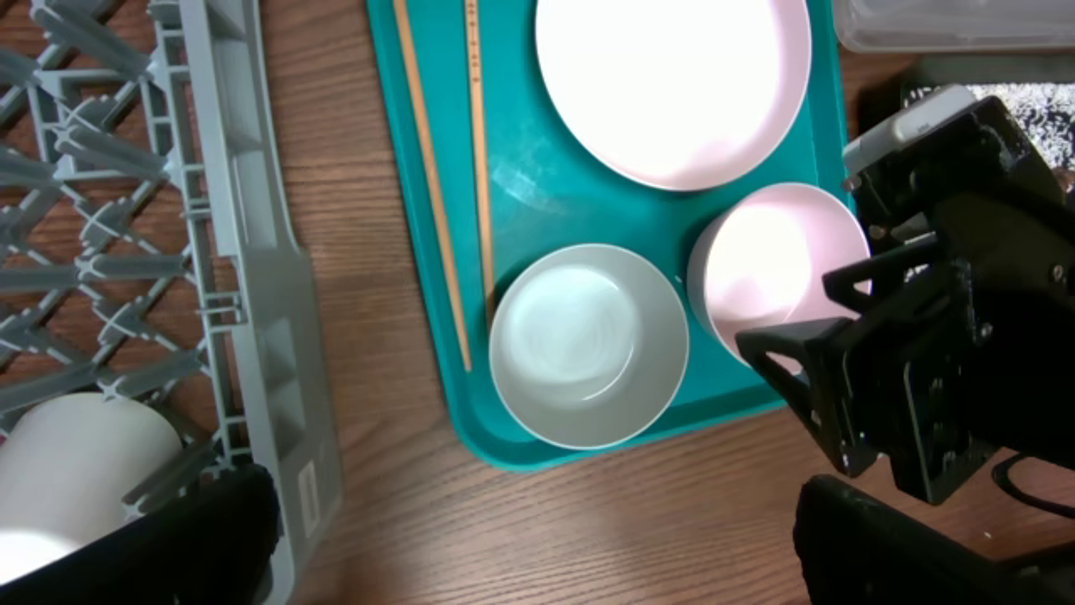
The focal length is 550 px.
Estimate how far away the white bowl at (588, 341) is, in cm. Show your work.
True size ≈ 12.2 cm
Opposite edges: (589, 244), (589, 447)
Apparent size = 447 − 244 = 203 px
Distance from the camera = focal length × true size / apparent size = 550 × 12.2 / 203 = 33.1 cm
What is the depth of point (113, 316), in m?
0.291
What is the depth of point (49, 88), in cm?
27.9
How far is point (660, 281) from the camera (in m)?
0.330
